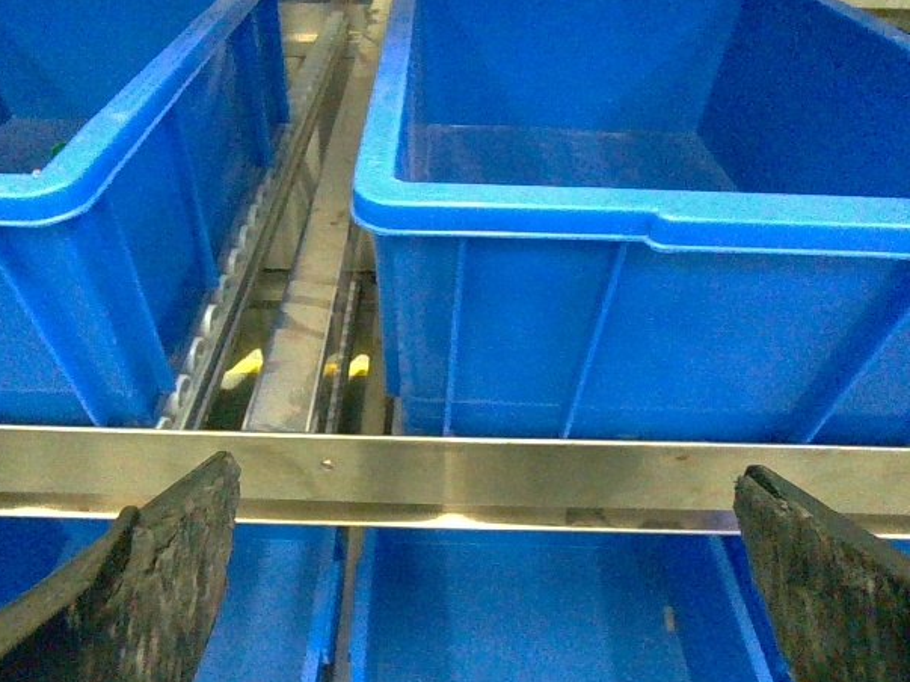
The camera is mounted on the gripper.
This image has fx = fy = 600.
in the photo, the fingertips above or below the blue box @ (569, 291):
below
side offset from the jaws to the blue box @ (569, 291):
5.1 centimetres right
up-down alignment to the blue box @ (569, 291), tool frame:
3.7 centimetres down
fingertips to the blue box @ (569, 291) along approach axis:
15.0 centimetres
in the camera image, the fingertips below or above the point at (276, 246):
below
